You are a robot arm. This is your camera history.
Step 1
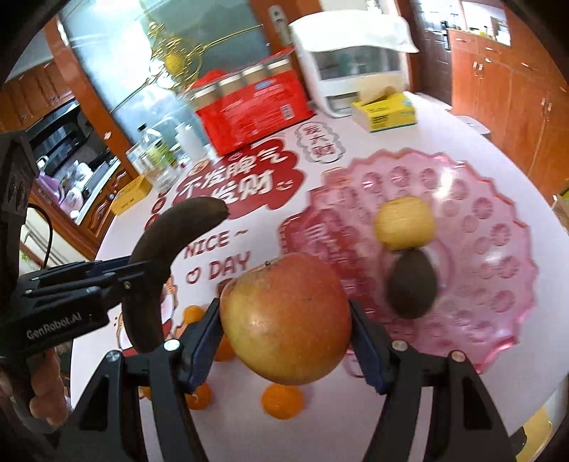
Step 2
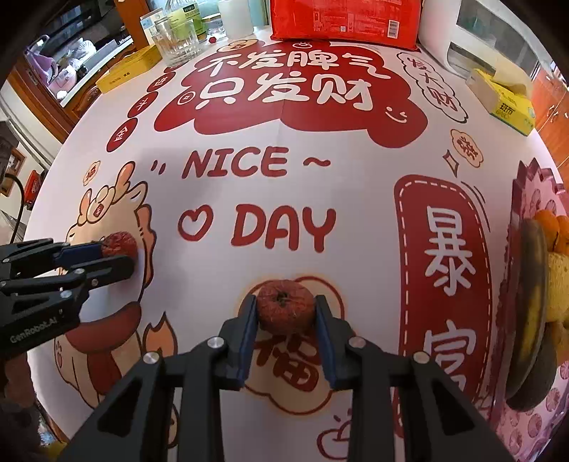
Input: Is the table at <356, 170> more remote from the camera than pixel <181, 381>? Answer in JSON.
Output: {"result": true}
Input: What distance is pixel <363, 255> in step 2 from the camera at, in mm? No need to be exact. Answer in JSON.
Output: {"result_mm": 136}
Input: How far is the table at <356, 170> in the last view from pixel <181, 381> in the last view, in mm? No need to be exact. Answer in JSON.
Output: {"result_mm": 172}
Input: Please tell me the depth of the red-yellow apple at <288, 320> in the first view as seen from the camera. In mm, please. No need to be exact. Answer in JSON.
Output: {"result_mm": 76}
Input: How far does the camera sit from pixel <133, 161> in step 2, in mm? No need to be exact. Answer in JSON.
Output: {"result_mm": 185}
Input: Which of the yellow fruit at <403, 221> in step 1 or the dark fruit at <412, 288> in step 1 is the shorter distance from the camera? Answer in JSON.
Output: {"result": "dark fruit"}
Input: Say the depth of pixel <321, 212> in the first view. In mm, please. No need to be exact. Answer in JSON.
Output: {"result_mm": 238}
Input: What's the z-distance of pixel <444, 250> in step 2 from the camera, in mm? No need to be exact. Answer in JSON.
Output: {"result_mm": 131}
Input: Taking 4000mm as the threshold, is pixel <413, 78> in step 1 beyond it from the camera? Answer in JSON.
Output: {"result": false}
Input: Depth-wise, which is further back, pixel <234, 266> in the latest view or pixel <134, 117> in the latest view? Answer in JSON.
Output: {"result": "pixel <134, 117> in the latest view"}
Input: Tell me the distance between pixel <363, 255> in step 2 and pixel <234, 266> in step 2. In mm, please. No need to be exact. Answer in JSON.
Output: {"result_mm": 85}
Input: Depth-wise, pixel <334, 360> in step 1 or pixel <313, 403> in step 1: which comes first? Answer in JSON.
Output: {"result": "pixel <334, 360> in step 1"}
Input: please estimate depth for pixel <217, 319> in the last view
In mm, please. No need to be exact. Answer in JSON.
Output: {"result_mm": 130}
